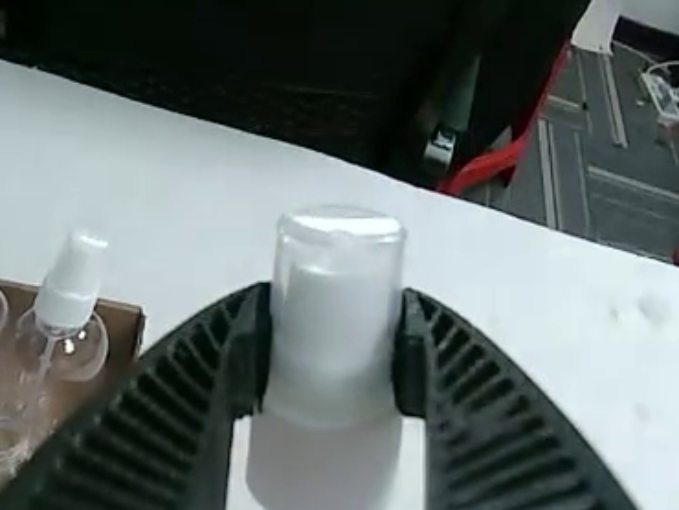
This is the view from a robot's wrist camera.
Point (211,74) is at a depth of 65.4 centimeters.
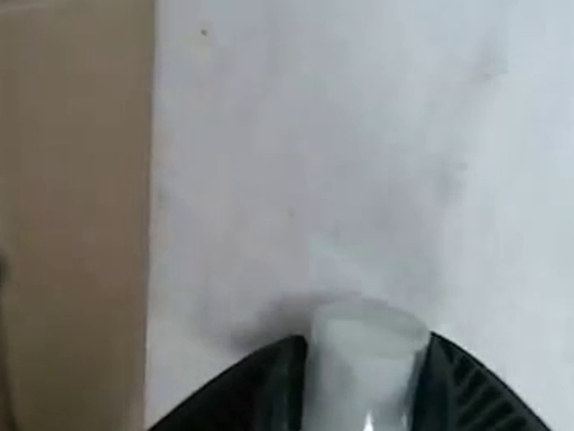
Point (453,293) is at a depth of 12.6 centimeters.
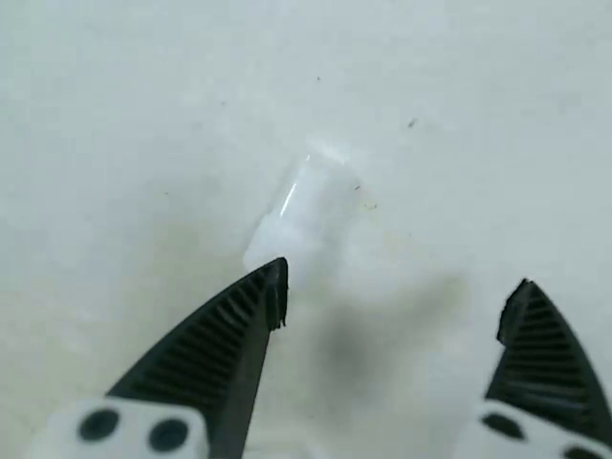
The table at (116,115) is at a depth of 16.1 centimeters.
